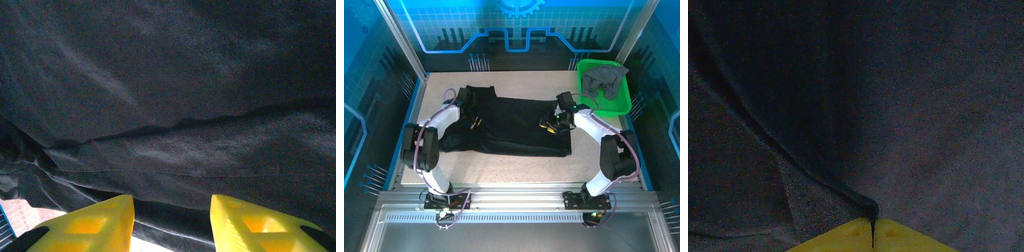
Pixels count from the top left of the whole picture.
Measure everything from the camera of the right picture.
> Please estimate how far pixel x=736, y=110 lies from the black t-shirt @ x=924, y=108. [centimetres] Round it.
9 cm.
> Give the range difference of the black t-shirt @ x=924, y=108 relative to pixel x=754, y=65. [centimetres] Round it.
4 cm.
> Say the depth of pixel x=736, y=110. [centimetres] Round it.
11 cm.
> Estimate the distance between the camera and pixel x=749, y=87. [centimetres] Round it.
11 cm.
> I'd like the distance from the camera to pixel x=847, y=53. [centimetres] Round it.
12 cm.
